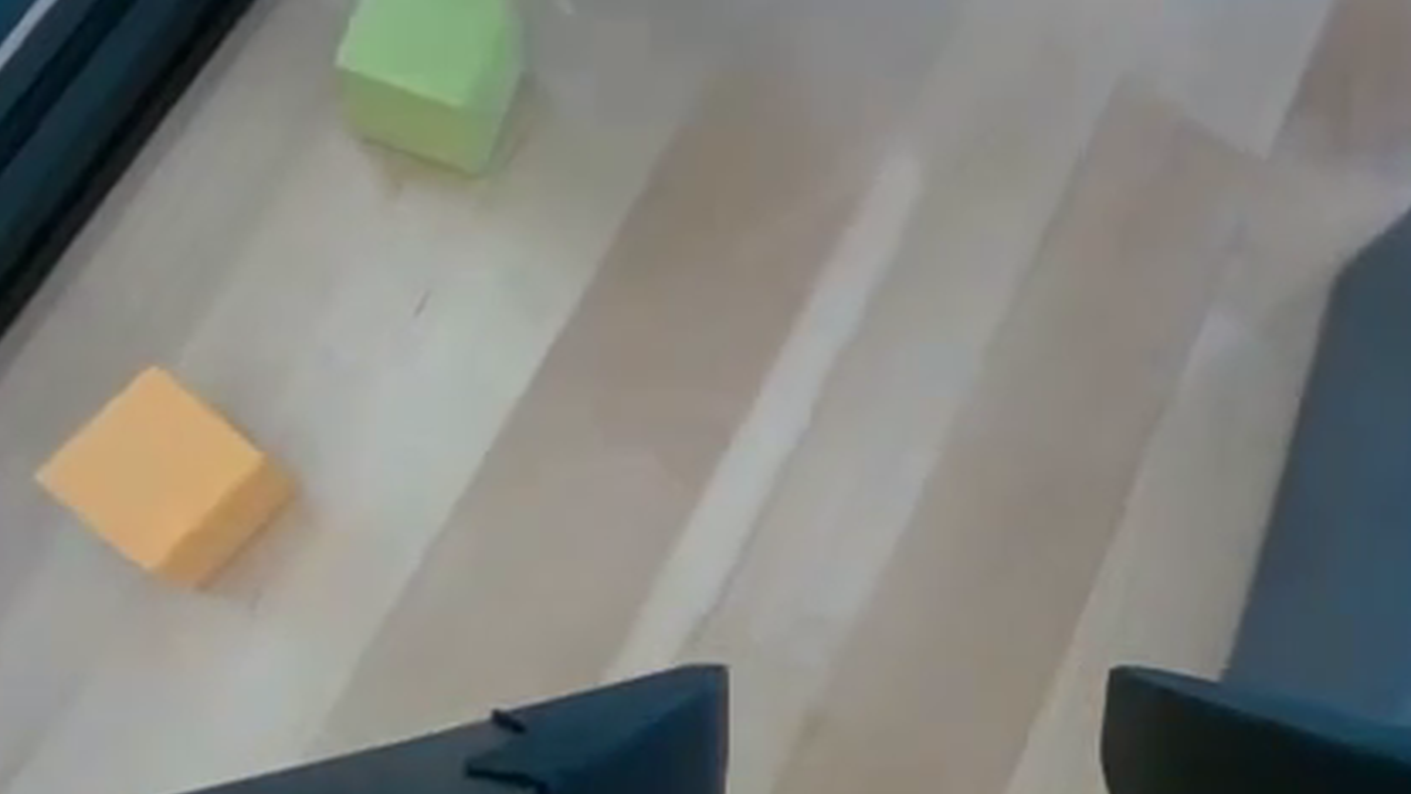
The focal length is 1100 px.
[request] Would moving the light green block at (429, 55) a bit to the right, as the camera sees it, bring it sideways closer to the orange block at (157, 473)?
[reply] no
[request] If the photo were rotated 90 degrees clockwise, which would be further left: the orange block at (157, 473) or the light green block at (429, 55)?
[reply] the orange block
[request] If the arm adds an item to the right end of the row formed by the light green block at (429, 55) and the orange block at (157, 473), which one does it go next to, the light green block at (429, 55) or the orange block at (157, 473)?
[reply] the light green block
